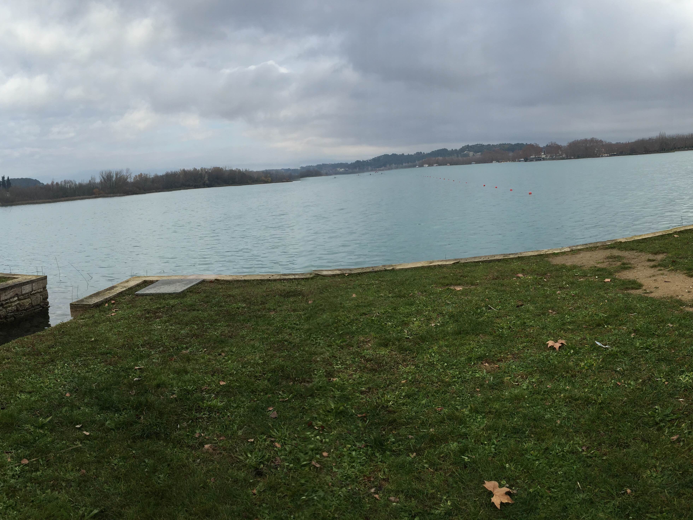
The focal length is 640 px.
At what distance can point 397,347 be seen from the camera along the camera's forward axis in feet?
26.1

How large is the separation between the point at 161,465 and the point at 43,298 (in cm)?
1131

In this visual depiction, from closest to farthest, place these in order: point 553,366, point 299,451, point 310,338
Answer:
point 299,451
point 553,366
point 310,338

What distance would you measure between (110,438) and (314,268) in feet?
53.3

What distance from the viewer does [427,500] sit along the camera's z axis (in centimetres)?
474

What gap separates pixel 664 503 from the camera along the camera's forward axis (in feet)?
15.4

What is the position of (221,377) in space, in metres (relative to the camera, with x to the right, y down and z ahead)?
(-1.41, 1.31, 7.06)

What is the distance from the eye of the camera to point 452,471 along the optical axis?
200 inches

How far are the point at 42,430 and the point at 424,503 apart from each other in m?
3.47

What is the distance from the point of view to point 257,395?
6.56 m

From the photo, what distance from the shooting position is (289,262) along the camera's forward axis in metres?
23.2

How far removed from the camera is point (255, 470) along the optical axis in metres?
5.12

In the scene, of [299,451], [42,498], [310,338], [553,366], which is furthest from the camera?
[310,338]

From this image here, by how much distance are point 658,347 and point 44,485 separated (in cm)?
627

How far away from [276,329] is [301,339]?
0.68m

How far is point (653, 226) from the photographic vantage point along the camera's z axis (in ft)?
91.2

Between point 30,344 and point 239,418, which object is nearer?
point 239,418

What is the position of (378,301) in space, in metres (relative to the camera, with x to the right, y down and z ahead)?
(0.47, 0.66, 10.43)

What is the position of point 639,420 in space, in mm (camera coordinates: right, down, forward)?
(2454, 1366, 5749)

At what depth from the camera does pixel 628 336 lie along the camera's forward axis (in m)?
7.74

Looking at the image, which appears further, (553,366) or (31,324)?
(31,324)

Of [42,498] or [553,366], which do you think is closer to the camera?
[42,498]

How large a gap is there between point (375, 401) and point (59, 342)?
4874mm
